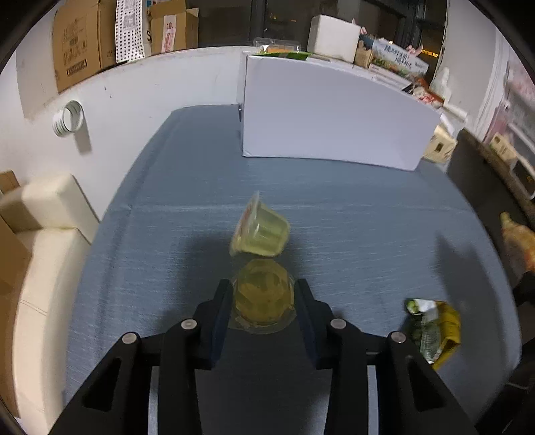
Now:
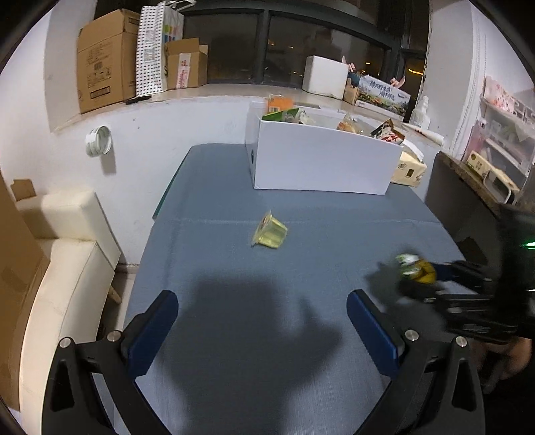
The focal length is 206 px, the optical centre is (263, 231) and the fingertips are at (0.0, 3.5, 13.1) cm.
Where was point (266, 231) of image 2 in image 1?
[254, 230]
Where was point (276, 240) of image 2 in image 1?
[271, 244]
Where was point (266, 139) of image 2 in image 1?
[257, 82]
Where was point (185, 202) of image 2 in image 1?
[143, 181]
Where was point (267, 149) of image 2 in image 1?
[260, 95]
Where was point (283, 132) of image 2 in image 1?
[281, 73]
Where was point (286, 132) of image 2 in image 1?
[286, 72]
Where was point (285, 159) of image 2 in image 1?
[288, 112]
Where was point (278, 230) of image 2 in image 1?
[273, 224]
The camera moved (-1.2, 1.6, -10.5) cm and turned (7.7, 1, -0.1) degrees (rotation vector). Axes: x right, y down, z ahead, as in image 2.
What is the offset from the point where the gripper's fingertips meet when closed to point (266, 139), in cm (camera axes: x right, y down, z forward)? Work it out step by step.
Same point in image 1: (257, 82)
Lens distortion: too large to triangulate
Estimated depth ~ 28.1 cm
Right of the camera ~ 0.4 cm
Down from the camera ~ -13.5 cm
Offset = (right, down, depth) - fingertips = (0.4, -13.5, 28.1) - (0.0, 3.5, 13.1) = (0.4, -17.0, 15.0) cm
Would the fingertips close on that exact spot? no
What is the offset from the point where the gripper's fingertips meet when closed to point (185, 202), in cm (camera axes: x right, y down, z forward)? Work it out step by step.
Same point in image 1: (143, 181)
Lens distortion: too large to triangulate
Estimated depth ~ 30.3 cm
Right of the camera ~ -12.3 cm
Down from the camera ~ -4.6 cm
Offset = (right, down, depth) - fingertips = (-12.3, -4.6, 30.3) - (0.0, 3.5, 13.1) = (-12.3, -8.1, 17.2) cm
Would the fingertips close on that exact spot? no
